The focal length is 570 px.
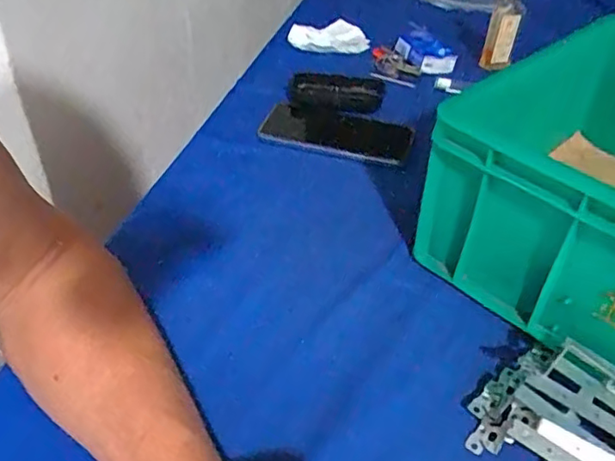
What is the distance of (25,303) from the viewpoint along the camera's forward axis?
352mm

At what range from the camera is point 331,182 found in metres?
0.57

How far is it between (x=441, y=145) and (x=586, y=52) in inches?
6.67

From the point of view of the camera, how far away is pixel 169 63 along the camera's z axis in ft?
3.39

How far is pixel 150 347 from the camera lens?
0.35 meters

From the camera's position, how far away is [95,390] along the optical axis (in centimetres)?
33.0

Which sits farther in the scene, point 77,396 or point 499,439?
point 499,439

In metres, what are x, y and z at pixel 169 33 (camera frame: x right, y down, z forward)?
(-0.248, -0.354, 1.029)

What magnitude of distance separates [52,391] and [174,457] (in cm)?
9.7

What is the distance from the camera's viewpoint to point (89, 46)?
3.293 feet

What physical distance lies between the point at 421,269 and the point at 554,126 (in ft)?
0.78

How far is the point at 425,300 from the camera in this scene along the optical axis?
0.47 metres

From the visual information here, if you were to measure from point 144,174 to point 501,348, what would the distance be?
756 mm

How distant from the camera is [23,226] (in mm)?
349

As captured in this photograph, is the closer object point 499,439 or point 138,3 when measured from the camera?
point 499,439

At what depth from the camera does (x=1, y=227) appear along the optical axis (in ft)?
1.11

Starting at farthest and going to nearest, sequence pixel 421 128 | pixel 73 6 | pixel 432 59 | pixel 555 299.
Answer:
pixel 73 6 > pixel 432 59 > pixel 421 128 > pixel 555 299

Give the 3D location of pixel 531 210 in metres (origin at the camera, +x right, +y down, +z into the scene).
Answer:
(0.149, -0.014, 0.384)

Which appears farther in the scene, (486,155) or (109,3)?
(109,3)

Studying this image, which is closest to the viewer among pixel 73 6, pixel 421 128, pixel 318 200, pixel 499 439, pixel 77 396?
pixel 77 396

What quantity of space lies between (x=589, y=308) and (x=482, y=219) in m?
0.09

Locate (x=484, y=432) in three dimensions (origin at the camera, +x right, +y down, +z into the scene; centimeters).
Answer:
(11.5, 13.1, 37.3)

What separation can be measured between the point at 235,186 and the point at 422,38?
349 mm
